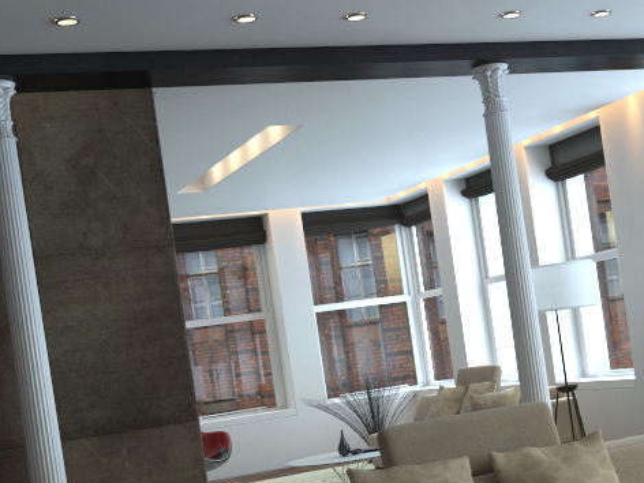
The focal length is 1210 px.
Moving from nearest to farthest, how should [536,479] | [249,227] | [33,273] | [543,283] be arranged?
[536,479] < [33,273] < [543,283] < [249,227]

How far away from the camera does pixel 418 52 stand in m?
7.21

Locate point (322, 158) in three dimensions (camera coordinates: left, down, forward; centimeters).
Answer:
(-1, -73, 1097)

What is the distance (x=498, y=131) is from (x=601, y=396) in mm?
4227

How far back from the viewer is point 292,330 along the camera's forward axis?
14.3 m

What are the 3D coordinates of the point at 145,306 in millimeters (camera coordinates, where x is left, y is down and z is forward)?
(986, 369, 6893)

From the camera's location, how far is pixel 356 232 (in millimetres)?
15141

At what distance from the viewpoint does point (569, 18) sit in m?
7.04

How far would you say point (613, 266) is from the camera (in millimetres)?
11095

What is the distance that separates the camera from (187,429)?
6.88 metres

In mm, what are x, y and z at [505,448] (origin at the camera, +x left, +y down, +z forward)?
(-758, 854, 4920)

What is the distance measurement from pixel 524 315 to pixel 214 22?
2.60 m

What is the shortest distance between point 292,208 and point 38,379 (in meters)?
8.05

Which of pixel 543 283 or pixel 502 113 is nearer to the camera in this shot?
pixel 502 113

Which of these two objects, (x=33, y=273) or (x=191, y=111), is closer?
(x=33, y=273)

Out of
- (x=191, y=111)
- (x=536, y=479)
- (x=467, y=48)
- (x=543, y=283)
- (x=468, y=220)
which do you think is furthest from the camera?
(x=468, y=220)

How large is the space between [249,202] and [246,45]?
21.4 ft

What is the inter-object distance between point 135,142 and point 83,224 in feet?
1.82

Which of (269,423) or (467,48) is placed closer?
(467,48)

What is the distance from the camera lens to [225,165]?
11266 mm

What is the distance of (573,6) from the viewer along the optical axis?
678 cm

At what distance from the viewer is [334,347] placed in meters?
14.8

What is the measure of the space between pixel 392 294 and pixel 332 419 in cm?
186
